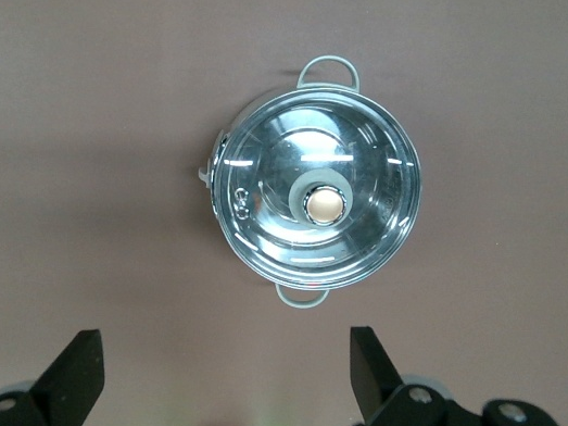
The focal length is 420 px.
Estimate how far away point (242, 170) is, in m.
0.533
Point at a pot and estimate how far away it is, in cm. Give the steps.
Position in the image: (311, 175)
Edge pixels: (233, 250), (396, 121)
Span in the image = sqrt((396 - 233)**2 + (250 - 121)**2) = 208 px
Actual span ~ 24.3 cm
Distance = focal length * actual span / span in the image = 420 * 24.3 / 208 = 49.1 cm
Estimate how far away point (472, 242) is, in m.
0.637
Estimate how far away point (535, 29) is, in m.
0.574
